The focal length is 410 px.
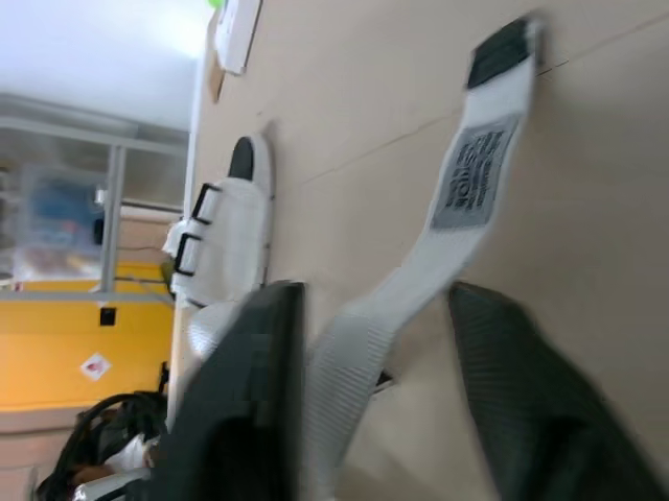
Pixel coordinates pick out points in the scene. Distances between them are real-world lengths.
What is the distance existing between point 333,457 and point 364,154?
0.166m

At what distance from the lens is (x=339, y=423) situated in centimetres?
8.5

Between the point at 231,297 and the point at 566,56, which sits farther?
the point at 231,297

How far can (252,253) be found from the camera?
332mm

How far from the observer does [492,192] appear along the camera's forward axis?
0.397 ft

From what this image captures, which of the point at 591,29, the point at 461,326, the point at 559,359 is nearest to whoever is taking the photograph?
the point at 559,359

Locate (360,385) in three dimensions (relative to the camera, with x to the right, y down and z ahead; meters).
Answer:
(0.005, 0.028, 0.087)

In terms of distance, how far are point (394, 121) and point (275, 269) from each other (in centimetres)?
17.1

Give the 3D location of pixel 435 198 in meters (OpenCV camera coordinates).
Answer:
(0.036, -0.020, 0.150)

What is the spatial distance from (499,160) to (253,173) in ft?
0.829

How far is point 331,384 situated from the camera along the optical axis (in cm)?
9.0

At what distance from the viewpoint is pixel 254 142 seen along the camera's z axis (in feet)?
1.138

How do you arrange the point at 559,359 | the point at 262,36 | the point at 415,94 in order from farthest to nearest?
the point at 262,36 → the point at 415,94 → the point at 559,359

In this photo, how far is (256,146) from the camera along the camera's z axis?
345 mm

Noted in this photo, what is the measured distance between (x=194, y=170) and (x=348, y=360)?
0.670m

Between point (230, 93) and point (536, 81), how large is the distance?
1.534ft

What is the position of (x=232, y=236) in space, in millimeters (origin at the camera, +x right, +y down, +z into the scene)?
(-85, -15, 332)

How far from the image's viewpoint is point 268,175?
34.1 centimetres

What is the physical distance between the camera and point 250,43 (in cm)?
44.3

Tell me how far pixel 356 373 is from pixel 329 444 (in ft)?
0.050

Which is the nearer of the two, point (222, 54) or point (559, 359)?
point (559, 359)

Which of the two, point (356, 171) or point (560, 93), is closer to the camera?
point (560, 93)

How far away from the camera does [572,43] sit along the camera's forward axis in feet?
0.382
